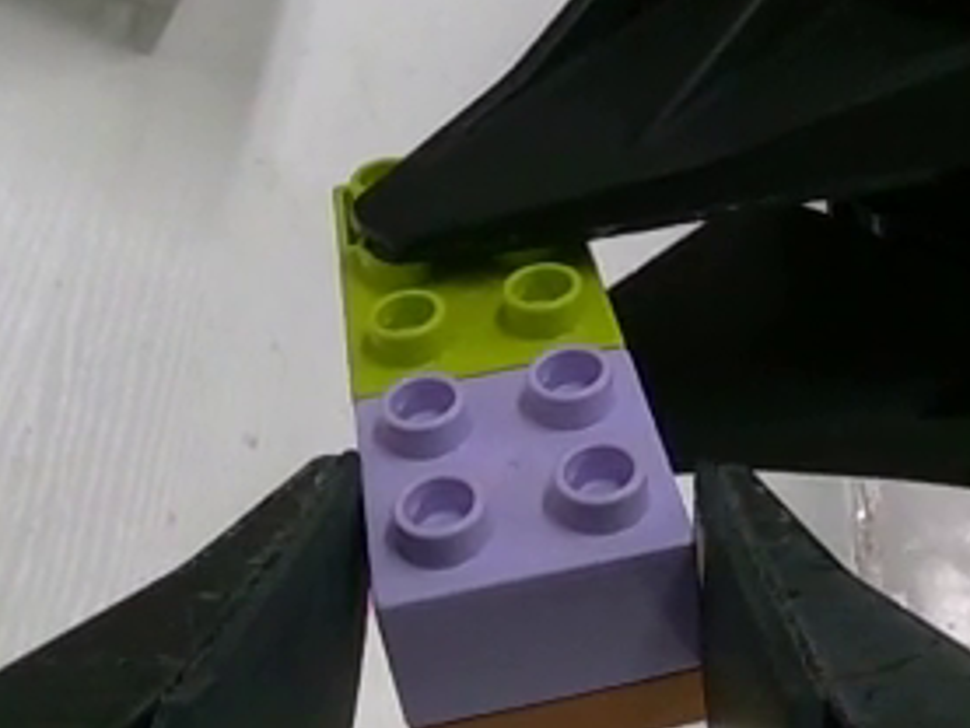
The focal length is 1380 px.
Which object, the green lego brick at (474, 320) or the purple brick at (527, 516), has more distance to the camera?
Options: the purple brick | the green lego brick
the green lego brick
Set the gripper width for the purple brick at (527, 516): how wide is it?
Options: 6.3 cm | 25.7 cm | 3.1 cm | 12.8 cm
3.1 cm
